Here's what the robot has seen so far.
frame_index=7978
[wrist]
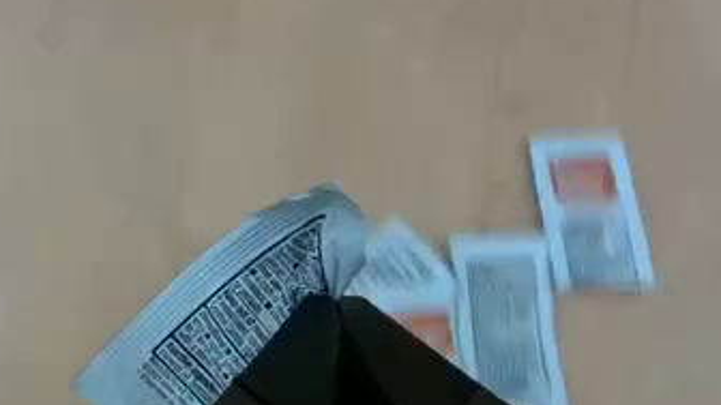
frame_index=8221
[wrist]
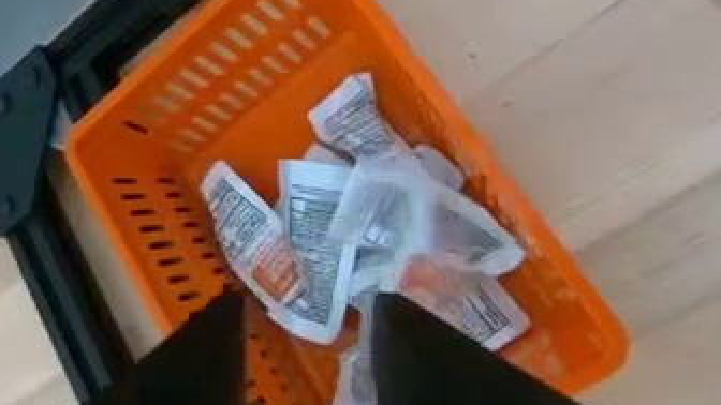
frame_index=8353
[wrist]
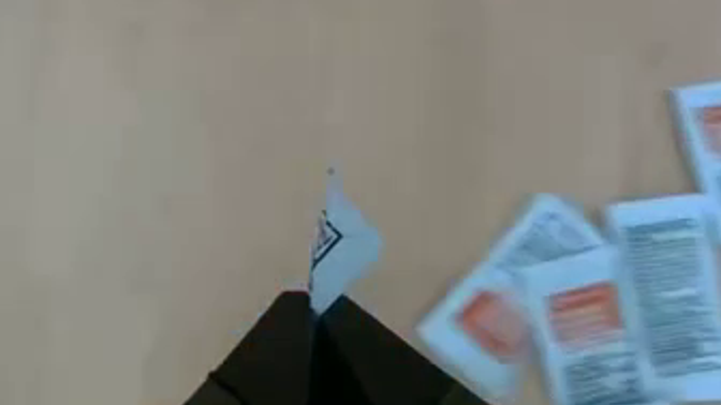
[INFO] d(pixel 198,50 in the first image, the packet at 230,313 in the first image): 158 mm
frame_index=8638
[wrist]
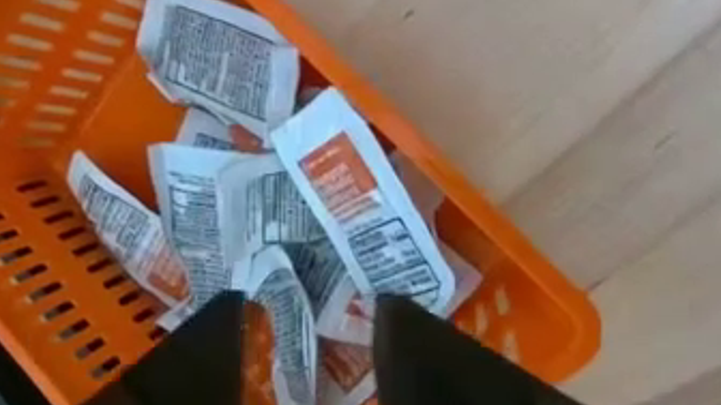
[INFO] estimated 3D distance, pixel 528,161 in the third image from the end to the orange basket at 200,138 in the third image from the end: 120 mm
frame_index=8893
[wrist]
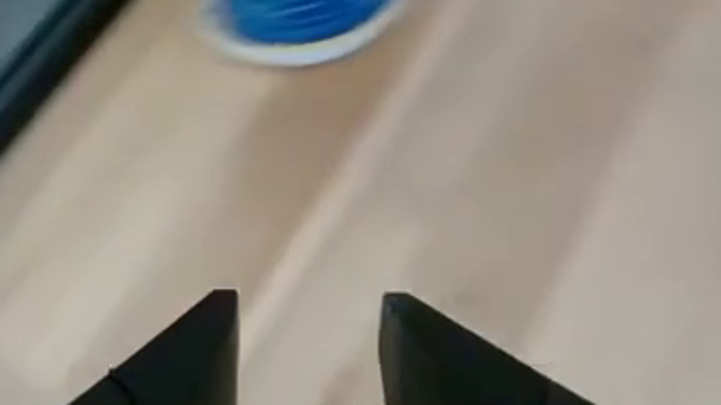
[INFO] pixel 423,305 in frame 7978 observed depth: 235 mm
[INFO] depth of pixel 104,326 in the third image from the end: 210 mm
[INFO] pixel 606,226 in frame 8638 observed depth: 187 mm
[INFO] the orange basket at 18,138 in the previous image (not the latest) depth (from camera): 200 mm
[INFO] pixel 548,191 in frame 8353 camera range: 235 mm
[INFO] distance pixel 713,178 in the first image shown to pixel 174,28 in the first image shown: 196 mm
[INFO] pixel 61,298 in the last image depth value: 266 mm
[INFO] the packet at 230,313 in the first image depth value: 112 mm
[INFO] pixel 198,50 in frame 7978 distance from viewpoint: 247 mm
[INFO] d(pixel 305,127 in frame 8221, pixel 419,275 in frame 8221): 74 mm
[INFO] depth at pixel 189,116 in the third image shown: 222 mm
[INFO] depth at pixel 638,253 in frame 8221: 234 mm
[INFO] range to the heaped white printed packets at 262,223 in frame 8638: 188 mm
